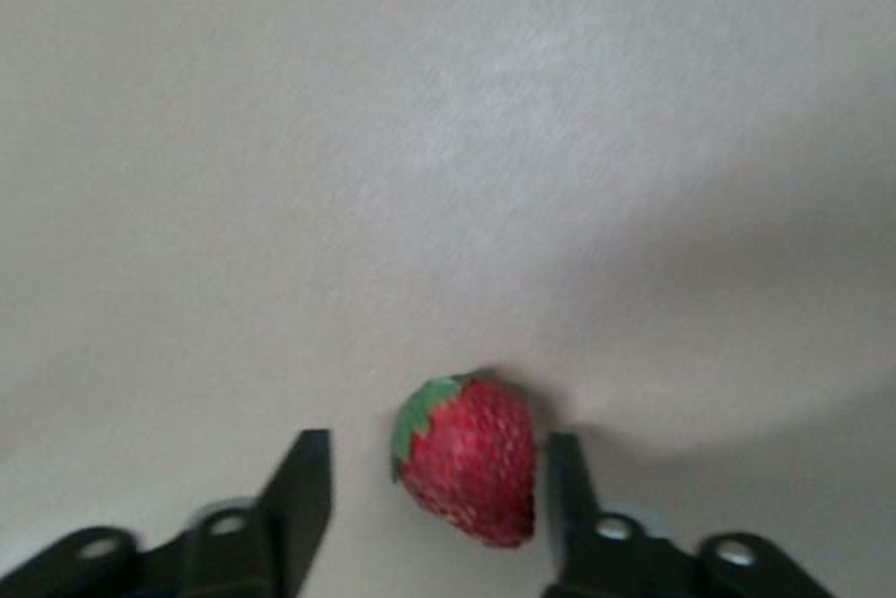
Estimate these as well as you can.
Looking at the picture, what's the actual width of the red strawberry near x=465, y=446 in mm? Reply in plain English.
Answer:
It's about 35 millimeters across.
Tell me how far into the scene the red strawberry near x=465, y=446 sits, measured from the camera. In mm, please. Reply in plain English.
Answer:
148 millimeters, roughly.
